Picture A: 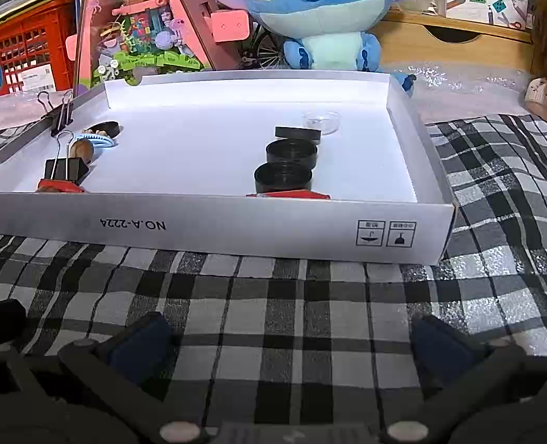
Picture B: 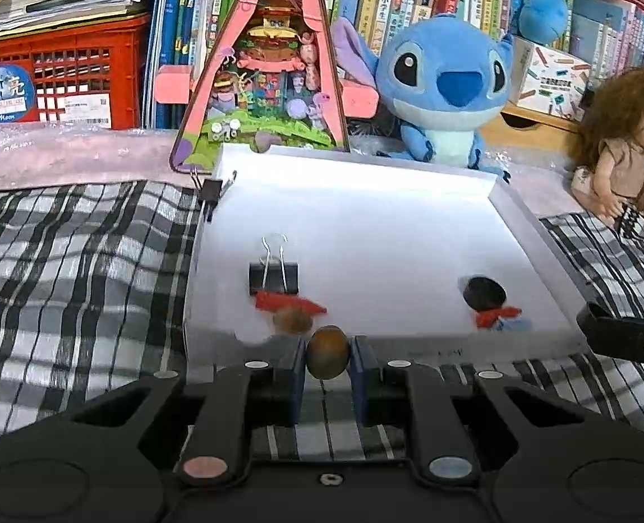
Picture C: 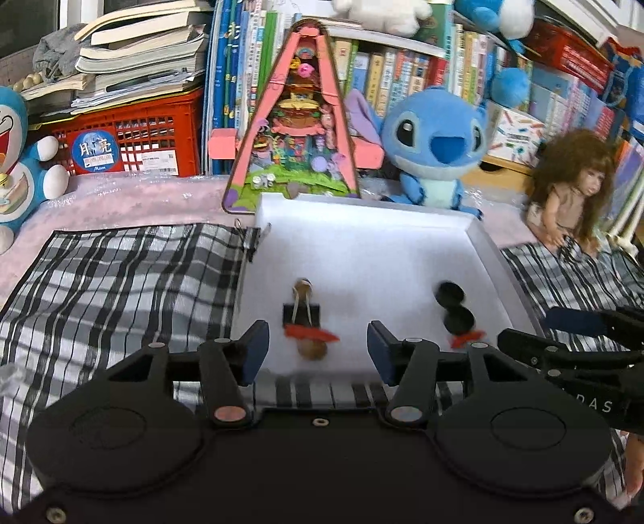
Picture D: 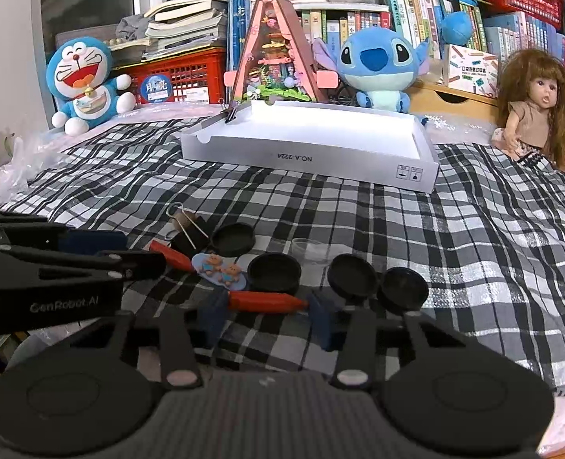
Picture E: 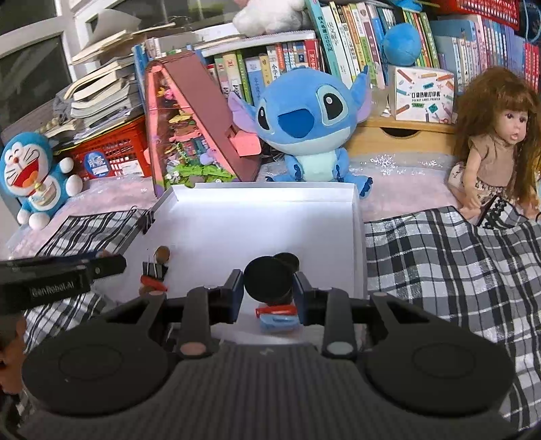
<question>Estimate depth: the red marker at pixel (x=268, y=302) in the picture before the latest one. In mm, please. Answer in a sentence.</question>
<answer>Measured from the camera, the red marker at pixel (x=268, y=302) in the picture before the latest one is 157 mm away.</answer>
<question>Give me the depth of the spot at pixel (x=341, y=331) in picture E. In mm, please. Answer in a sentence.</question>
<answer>The distance from the camera to the spot at pixel (x=341, y=331) in picture E is 64 mm.</answer>
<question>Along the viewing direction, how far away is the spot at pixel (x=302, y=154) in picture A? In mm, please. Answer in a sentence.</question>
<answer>The estimated depth of the spot at pixel (x=302, y=154) in picture A from the camera is 249 mm.</answer>
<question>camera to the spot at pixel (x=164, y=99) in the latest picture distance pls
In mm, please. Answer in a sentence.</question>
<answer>The depth at the spot at pixel (x=164, y=99) in the latest picture is 329 mm.</answer>
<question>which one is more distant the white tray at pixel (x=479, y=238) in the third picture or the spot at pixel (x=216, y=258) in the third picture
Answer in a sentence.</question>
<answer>Ranking the white tray at pixel (x=479, y=238) in the third picture and the spot at pixel (x=216, y=258) in the third picture by depth, the farther comes out as the white tray at pixel (x=479, y=238) in the third picture.</answer>
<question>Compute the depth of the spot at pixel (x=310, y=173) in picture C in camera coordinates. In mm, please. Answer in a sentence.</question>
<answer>The camera sees the spot at pixel (x=310, y=173) in picture C at a depth of 367 mm.</answer>
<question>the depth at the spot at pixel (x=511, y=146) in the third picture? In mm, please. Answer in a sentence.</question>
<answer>Relative to the camera, the spot at pixel (x=511, y=146) in the third picture sits at a depth of 450 mm.</answer>
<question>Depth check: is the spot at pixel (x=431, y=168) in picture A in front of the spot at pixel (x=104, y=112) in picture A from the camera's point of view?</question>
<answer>Yes</answer>
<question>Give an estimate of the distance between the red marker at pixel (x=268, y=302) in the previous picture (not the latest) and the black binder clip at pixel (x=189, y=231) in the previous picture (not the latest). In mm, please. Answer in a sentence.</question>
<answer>The Euclidean distance from the red marker at pixel (x=268, y=302) in the previous picture (not the latest) to the black binder clip at pixel (x=189, y=231) in the previous picture (not the latest) measures 96 mm.</answer>
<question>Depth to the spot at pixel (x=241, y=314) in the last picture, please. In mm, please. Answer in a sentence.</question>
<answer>The depth at the spot at pixel (x=241, y=314) in the last picture is 239 mm.</answer>
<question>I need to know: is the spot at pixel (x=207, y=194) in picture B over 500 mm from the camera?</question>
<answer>No</answer>
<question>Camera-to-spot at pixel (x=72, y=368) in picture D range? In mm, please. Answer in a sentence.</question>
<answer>The distance from the camera to the spot at pixel (x=72, y=368) in picture D is 49 mm.</answer>
